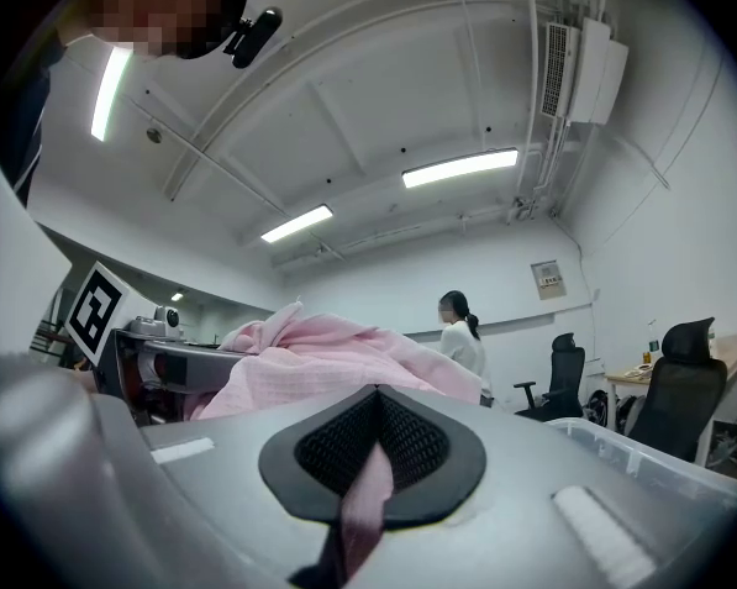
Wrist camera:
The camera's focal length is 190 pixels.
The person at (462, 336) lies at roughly 1.06m from the camera.
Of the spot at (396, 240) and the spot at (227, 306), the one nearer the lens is the spot at (396, 240).
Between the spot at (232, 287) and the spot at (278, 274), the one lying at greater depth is the spot at (278, 274).
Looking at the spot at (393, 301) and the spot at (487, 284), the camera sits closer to the spot at (487, 284).
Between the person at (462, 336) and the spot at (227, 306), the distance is 6.45m.
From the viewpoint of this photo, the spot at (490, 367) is 2.16m away.
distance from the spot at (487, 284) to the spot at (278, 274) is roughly 4.10m
